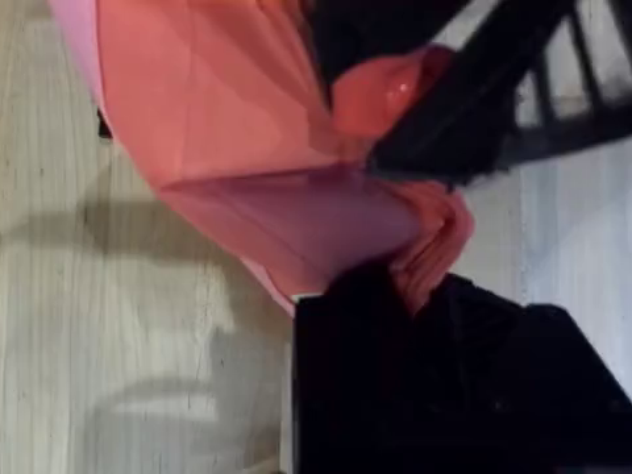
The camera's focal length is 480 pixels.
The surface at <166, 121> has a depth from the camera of 141mm.
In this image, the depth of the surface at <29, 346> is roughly 225mm.
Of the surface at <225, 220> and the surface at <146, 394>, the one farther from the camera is the surface at <146, 394>.
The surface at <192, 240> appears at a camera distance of 245mm.
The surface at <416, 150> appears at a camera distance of 114mm.
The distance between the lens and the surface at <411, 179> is 121mm.
